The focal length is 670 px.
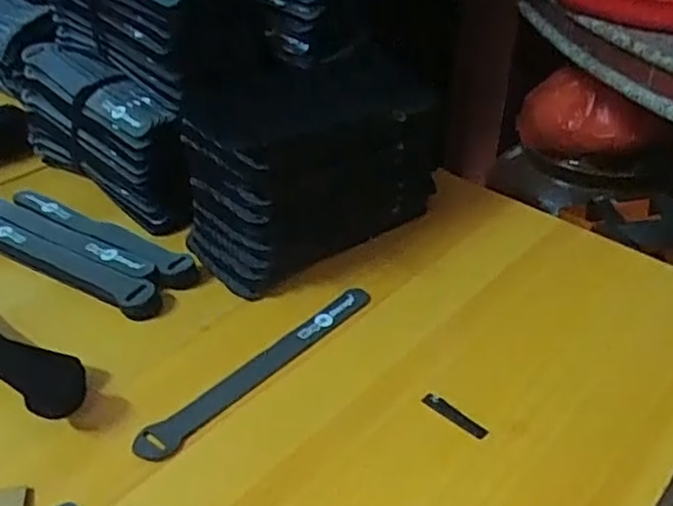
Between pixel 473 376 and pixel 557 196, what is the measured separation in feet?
2.220

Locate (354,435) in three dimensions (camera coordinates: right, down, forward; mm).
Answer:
(11, 112, 407)

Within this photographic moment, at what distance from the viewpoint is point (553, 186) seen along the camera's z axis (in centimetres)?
104.5

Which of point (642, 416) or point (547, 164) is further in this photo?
point (547, 164)

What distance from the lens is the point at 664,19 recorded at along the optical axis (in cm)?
74.4

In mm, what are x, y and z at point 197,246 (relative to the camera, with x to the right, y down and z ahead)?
(-110, -5, 528)

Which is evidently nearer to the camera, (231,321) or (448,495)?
(448,495)

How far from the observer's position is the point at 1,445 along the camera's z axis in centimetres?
39.2

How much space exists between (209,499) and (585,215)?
2.576 ft

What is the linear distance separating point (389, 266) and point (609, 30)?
0.457 meters

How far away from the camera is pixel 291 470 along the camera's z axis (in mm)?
384

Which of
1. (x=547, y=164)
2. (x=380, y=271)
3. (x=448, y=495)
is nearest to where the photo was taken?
(x=448, y=495)

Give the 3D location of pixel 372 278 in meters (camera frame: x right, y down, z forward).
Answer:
(0.029, 0.020, 0.531)

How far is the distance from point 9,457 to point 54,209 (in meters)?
0.238

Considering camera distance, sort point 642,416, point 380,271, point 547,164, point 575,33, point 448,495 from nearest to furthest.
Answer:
point 448,495 < point 642,416 < point 380,271 < point 575,33 < point 547,164

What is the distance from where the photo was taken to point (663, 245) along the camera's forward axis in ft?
2.955

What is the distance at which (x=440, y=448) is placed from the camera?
15.84 inches

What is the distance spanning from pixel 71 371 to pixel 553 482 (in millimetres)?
299

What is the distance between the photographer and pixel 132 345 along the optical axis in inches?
18.95

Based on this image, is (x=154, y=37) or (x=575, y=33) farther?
(x=575, y=33)

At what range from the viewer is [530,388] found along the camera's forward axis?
44.5 cm

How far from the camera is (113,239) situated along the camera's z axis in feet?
1.718

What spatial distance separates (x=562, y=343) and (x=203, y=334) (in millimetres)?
262
